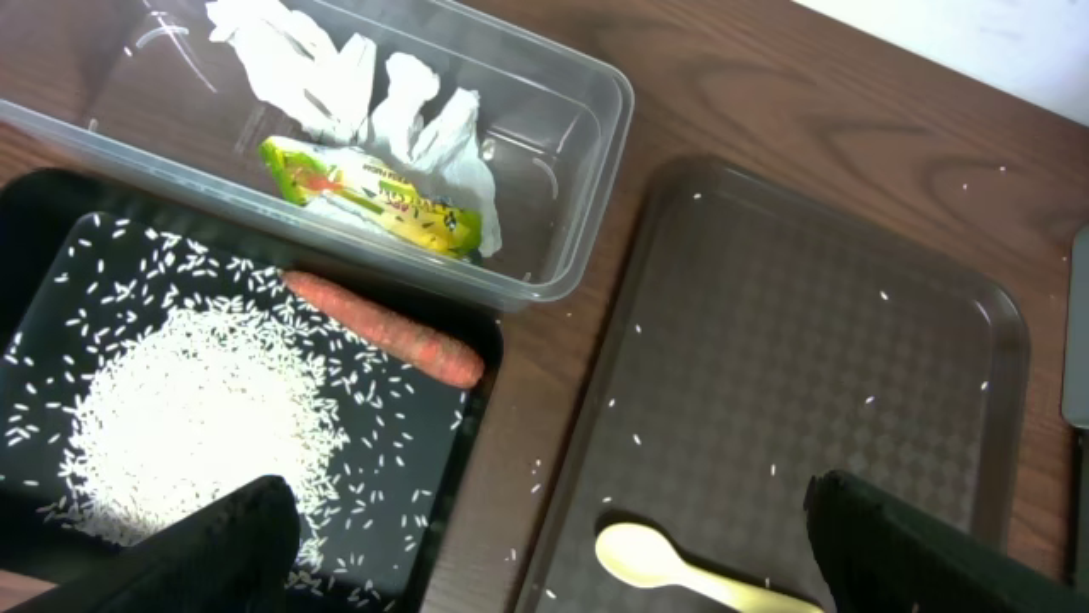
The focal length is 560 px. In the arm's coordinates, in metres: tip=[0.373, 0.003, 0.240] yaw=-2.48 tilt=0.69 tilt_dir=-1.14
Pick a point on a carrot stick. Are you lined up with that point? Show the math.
Carrot stick: pixel (444, 358)
Where the gripper would land if lowered vertically: (468, 448)
Offset right in the picture: about -0.016 m
Offset up in the picture: about 0.051 m
Picture right, in the arm's axes = (cos(yaw), sin(yaw)) = (cos(-2.48), sin(-2.48)) = (-0.789, -0.614)
Picture up, in the arm's axes = (-sin(yaw), cos(yaw)) = (0.614, -0.789)
Move = offset right * picture right + offset up * picture up = -0.016 * (-0.789, -0.614) + 0.051 * (0.614, -0.789) = (0.044, -0.030) m
New position = tip + move = (0.373, 0.003) + (0.044, -0.030) = (0.417, -0.027) m
Distance to move = sqrt(0.044^2 + (-0.030)^2) = 0.053 m
Lined up (within 0.02 m)? 0.053 >= 0.02, so no
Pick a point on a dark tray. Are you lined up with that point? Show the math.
Dark tray: pixel (807, 348)
Where the gripper would land if lowered vertically: (468, 448)
Offset right in the picture: about 0.229 m
Offset up in the picture: about 0.068 m
Picture right, in the arm's axes = (cos(yaw), sin(yaw)) = (cos(-2.48), sin(-2.48)) = (-0.789, -0.614)
Picture up, in the arm's axes = (-sin(yaw), cos(yaw)) = (0.614, -0.789)
Move = offset right * picture right + offset up * picture up = 0.229 * (-0.789, -0.614) + 0.068 * (0.614, -0.789) = (-0.139, -0.194) m
New position = tip + move = (0.373, 0.003) + (-0.139, -0.194) = (0.234, -0.191) m
Distance to move = sqrt((-0.139)^2 + (-0.194)^2) = 0.239 m
Lined up (within 0.02 m)? 0.239 >= 0.02, so no
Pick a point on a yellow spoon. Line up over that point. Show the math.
Yellow spoon: pixel (637, 554)
Where the gripper would land if lowered vertically: (468, 448)
Offset right in the picture: about 0.102 m
Offset up in the picture: about -0.060 m
Picture right, in the arm's axes = (cos(yaw), sin(yaw)) = (cos(-2.48), sin(-2.48)) = (-0.789, -0.614)
Picture up, in the arm's axes = (-sin(yaw), cos(yaw)) = (0.614, -0.789)
Move = offset right * picture right + offset up * picture up = 0.102 * (-0.789, -0.614) + (-0.060) * (0.614, -0.789) = (-0.117, -0.015) m
New position = tip + move = (0.373, 0.003) + (-0.117, -0.015) = (0.256, -0.012) m
Distance to move = sqrt((-0.117)^2 + (-0.015)^2) = 0.118 m
Already lined up (within 0.02 m)? 0.118 >= 0.02, so no
